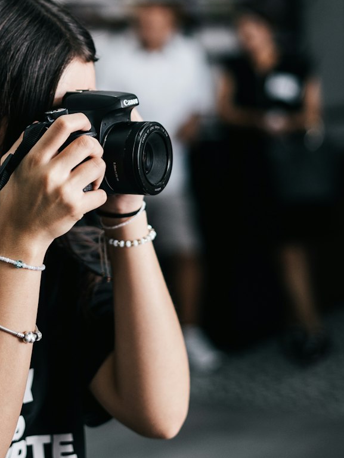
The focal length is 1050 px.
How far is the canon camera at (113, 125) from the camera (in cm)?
95.8
